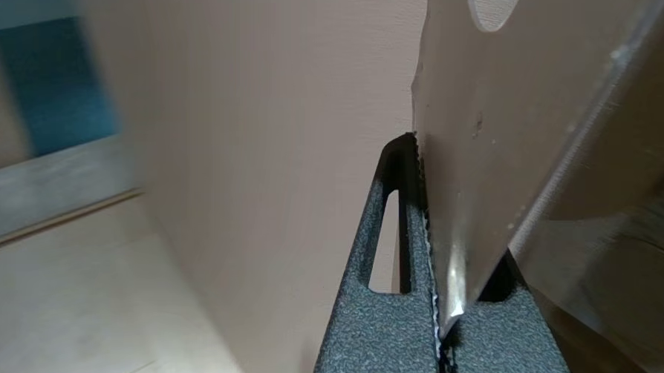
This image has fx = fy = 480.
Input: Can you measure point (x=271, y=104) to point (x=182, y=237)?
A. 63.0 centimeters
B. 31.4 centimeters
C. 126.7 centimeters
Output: A
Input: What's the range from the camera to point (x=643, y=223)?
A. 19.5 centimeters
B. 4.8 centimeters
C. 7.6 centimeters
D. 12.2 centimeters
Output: D
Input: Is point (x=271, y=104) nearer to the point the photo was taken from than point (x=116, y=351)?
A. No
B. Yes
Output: B
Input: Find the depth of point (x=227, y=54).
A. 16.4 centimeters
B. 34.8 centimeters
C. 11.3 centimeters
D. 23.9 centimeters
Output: B
